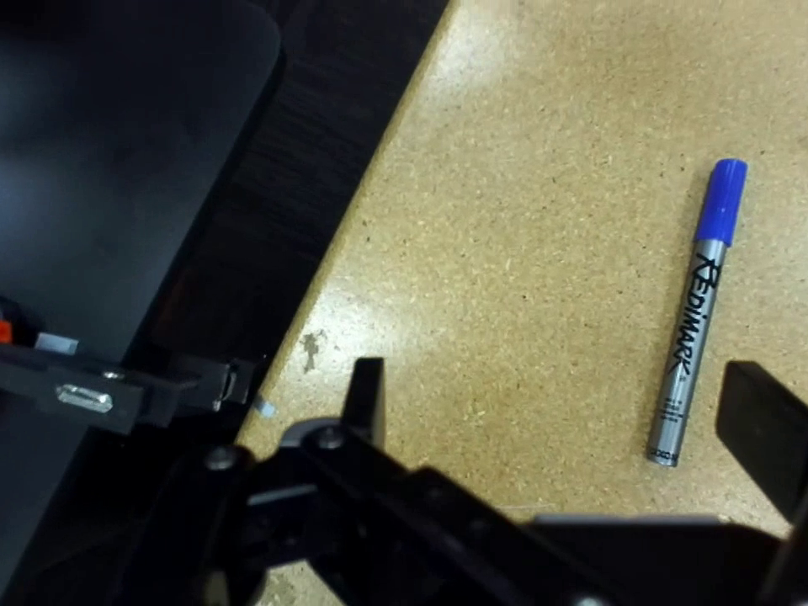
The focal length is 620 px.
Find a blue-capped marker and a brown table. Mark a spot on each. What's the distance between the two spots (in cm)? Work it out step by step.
Blue-capped marker: pixel (696, 314), depth ≈ 32.0 cm
Brown table: pixel (491, 227), depth ≈ 33.5 cm
Gap across the image ≈ 11.5 cm
Depth gap = 33.5 − 32.0 = 1.5 cm
Distance = √(gap across the image² + depth gap²) = √(11.5² + 1.5²) = 11.6 cm
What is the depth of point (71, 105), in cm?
25.8
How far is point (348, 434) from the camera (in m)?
0.117
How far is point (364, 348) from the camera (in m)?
0.324
